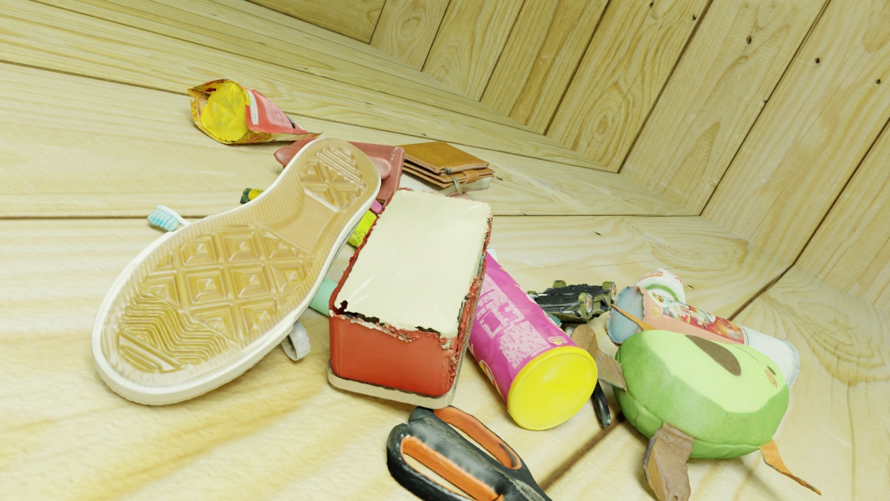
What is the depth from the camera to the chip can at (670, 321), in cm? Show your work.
Edges: (609, 314), (799, 361)
True size across the view: about 22.4 cm
Size in the image = sqrt((799 - 609)^2 + (361 - 314)^2) = 196 px
Focal length: about 640 px
Depth = focal length * true size / size in the image = 640 * 22.4 / 196 = 73.1 cm
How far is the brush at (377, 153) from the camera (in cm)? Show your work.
Edges: (275, 158), (401, 174)
True size across the view: about 14.6 cm
Size in the image = sqrt((401 - 275)^2 + (174 - 158)^2) = 127 px
Depth = focal length * true size / size in the image = 640 * 14.6 / 127 = 73.6 cm
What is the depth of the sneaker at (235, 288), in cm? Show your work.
Edges: (101, 379), (376, 171)
True size across the view: about 22.2 cm
Size in the image = sqrt((376 - 101)^2 + (379 - 171)^2) = 345 px
Depth = focal length * true size / size in the image = 640 * 22.2 / 345 = 41.2 cm
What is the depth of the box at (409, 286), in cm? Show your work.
Edges: (427, 193), (382, 398)
True size across the view: about 14.6 cm
Size in the image = sqrt((427 - 382)^2 + (398 - 193)^2) = 210 px
Depth = focal length * true size / size in the image = 640 * 14.6 / 210 = 44.5 cm
